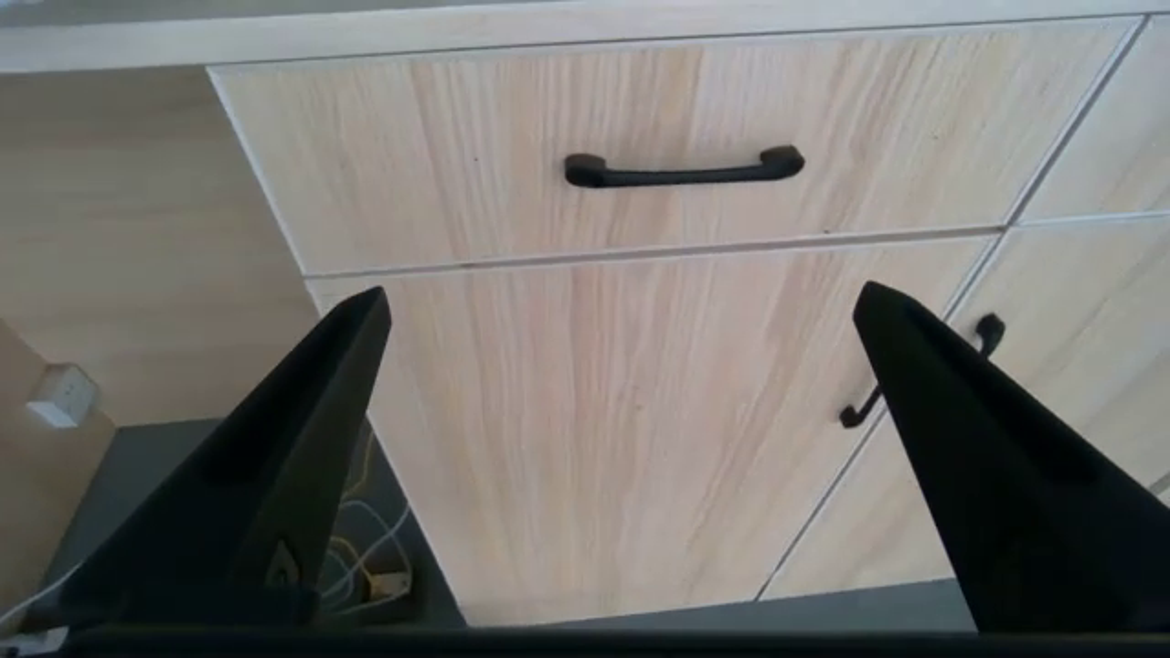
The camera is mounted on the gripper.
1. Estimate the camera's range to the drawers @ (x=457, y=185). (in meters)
0.331 meters.
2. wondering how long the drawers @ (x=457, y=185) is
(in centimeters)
46.4 centimeters.
